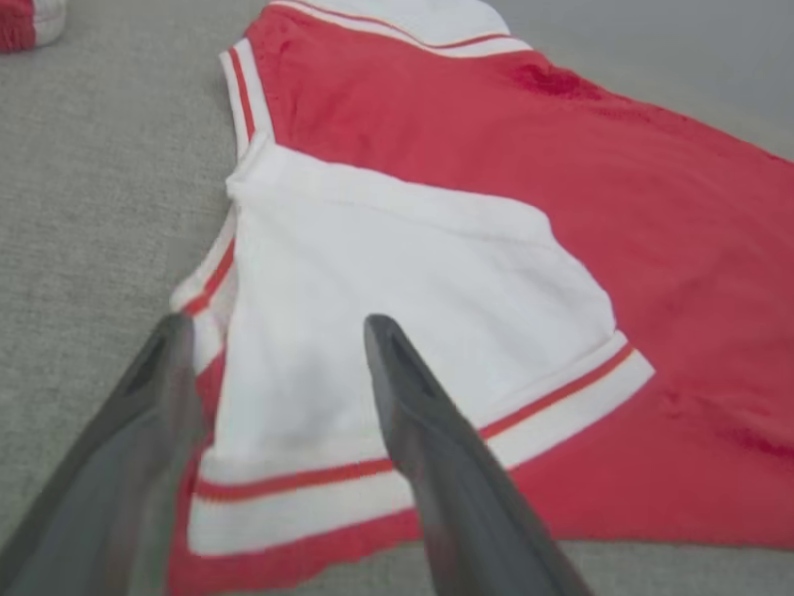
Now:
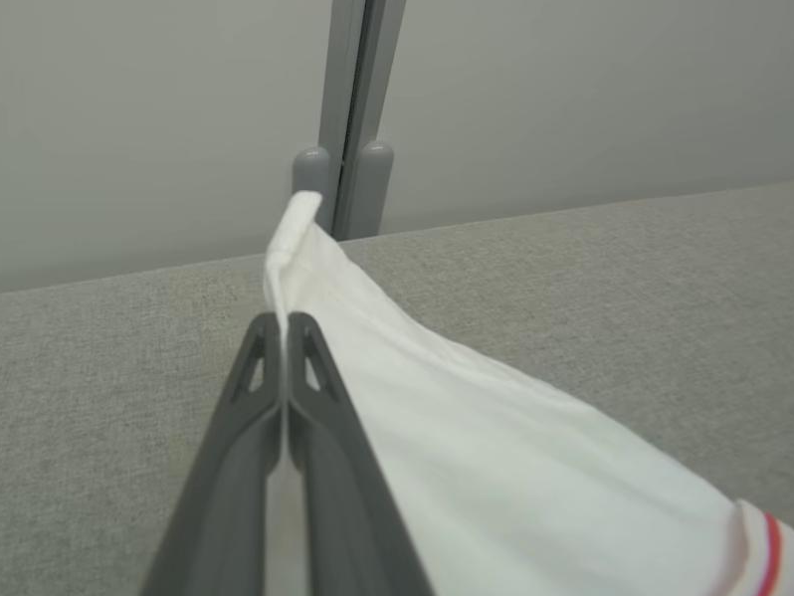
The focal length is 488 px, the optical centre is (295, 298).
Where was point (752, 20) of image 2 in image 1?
[725, 3]
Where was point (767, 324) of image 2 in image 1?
[602, 60]
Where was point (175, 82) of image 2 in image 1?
out of view
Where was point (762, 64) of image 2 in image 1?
[728, 46]
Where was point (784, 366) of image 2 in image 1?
[598, 66]
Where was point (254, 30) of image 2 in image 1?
out of view
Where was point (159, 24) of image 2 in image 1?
out of view
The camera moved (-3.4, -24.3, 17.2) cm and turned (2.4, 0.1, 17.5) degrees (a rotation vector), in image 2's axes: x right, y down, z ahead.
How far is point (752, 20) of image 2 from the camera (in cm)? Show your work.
Same point in image 1: (725, 3)
Lens distortion: too large to triangulate
Depth by eye ≈ 47.0 cm
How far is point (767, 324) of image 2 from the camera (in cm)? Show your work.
Same point in image 1: (602, 60)
Lens distortion: too large to triangulate
Depth by eye ≈ 20.5 cm
